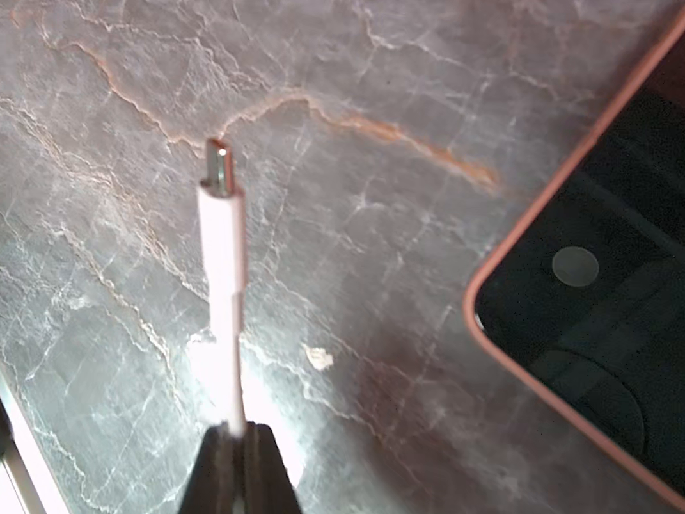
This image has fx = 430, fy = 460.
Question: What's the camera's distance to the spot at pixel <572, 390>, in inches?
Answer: Around 5.4 in.

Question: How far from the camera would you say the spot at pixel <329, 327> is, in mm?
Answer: Close to 152 mm.

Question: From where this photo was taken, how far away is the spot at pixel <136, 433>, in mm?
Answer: Depth: 157 mm.

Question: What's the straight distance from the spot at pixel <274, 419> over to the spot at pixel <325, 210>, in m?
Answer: Estimated: 0.069 m.

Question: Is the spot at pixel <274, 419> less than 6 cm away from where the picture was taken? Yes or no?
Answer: no

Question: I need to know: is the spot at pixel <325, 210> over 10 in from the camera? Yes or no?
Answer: no

